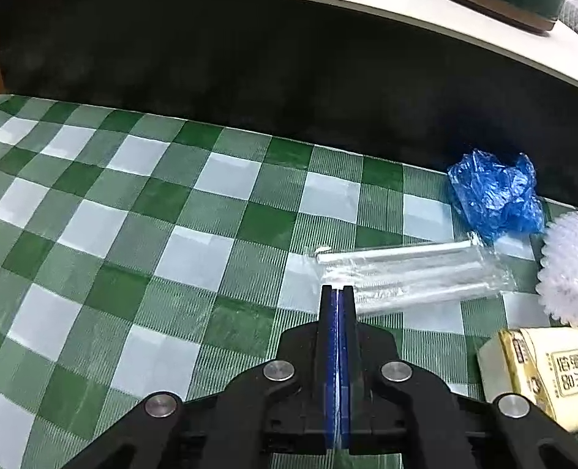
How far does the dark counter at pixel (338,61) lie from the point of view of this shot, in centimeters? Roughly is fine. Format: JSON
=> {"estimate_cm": 20}
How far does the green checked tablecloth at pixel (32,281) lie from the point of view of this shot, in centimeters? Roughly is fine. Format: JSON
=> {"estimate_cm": 15}
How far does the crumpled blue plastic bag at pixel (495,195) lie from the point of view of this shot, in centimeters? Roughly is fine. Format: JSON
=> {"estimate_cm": 19}
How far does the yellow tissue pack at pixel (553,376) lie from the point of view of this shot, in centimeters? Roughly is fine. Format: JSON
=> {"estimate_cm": 12}
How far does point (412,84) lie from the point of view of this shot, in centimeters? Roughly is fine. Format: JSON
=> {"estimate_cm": 20}
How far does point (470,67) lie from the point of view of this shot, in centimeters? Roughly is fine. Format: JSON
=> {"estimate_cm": 18}
